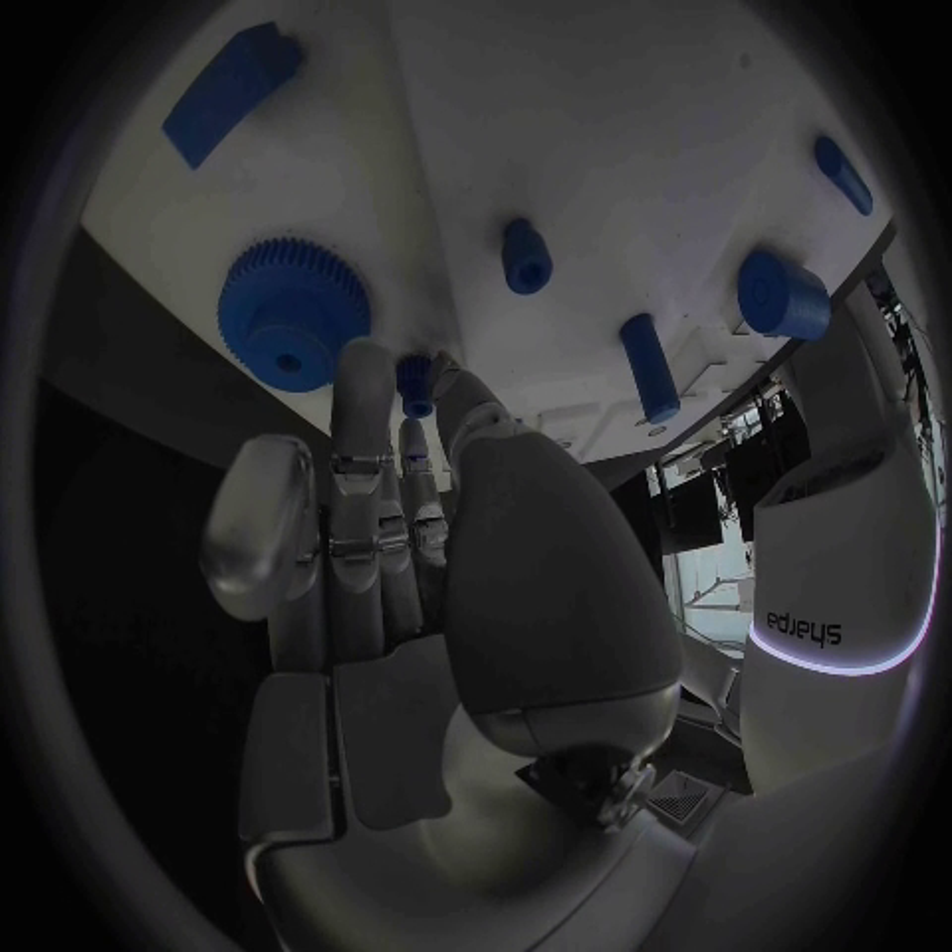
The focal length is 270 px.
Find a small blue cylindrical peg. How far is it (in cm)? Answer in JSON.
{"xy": [645, 356], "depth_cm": 9.8}
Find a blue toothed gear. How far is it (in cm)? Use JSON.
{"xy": [288, 308], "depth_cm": 7.0}
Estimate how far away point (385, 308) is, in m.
0.100
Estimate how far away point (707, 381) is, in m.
0.141
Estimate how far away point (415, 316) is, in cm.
10.7
